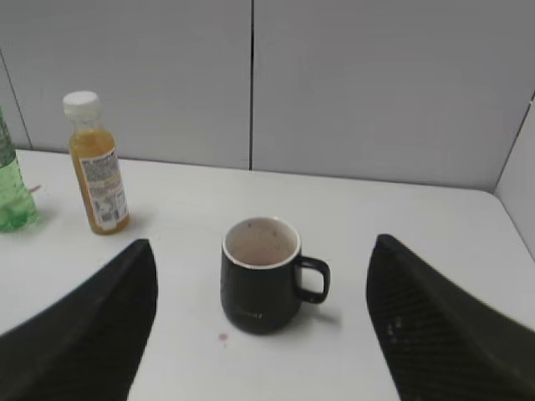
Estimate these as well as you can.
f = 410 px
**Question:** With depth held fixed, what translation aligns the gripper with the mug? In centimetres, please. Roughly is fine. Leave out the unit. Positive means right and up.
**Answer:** [+0, -17]

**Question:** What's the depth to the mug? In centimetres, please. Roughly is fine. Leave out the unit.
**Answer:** 39

